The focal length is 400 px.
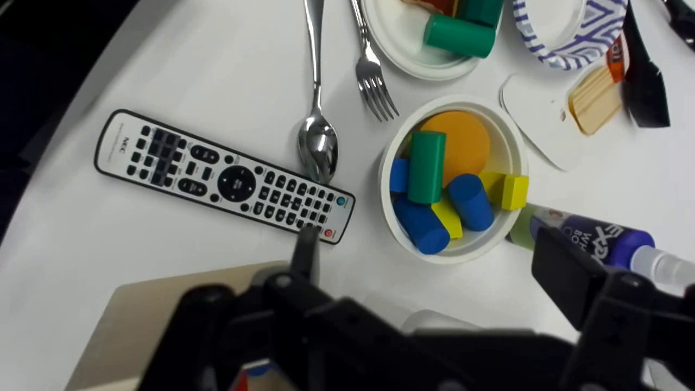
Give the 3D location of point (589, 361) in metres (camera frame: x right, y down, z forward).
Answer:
(0.045, 0.031, 0.075)

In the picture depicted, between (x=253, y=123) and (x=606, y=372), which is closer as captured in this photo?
(x=606, y=372)

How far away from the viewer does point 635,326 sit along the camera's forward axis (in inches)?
3.49

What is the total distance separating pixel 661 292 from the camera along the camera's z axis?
4.53 inches

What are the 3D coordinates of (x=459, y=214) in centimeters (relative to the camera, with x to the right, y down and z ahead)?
(10.3, 1.7, 37.9)

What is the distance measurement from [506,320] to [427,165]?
25.6 centimetres

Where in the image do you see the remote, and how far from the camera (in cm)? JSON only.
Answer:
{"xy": [225, 176], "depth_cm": 32.5}

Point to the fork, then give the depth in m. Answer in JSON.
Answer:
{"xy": [371, 70], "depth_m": 0.367}

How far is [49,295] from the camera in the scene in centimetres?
31.4

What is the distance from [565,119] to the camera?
45.9 centimetres

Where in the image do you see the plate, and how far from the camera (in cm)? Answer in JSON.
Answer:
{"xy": [398, 51], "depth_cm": 36.7}

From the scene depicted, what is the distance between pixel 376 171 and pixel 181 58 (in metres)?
0.195

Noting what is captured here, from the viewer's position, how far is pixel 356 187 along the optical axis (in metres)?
0.386

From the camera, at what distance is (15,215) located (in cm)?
29.6

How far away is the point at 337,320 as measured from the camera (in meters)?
0.091

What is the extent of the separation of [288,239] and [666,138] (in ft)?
1.686

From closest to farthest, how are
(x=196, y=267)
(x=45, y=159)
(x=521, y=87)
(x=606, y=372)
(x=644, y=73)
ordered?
(x=606, y=372)
(x=45, y=159)
(x=196, y=267)
(x=521, y=87)
(x=644, y=73)

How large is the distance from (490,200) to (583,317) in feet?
0.874

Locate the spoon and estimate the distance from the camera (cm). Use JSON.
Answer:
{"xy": [319, 142], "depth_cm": 34.3}

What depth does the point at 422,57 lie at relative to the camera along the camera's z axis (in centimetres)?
38.3

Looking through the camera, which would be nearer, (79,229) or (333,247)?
(79,229)

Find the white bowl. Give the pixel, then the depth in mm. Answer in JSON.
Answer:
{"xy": [513, 146], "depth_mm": 376}
